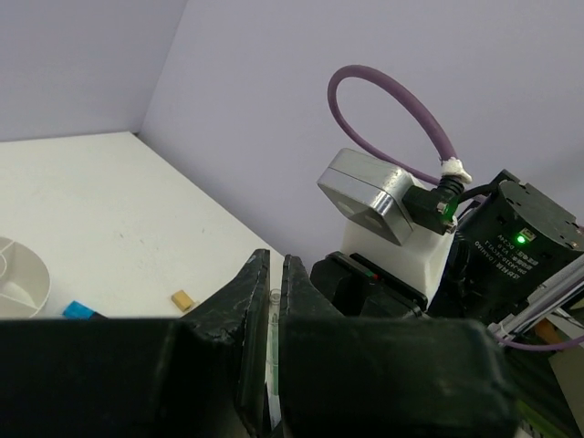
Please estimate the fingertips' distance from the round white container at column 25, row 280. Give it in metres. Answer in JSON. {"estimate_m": 0.436}
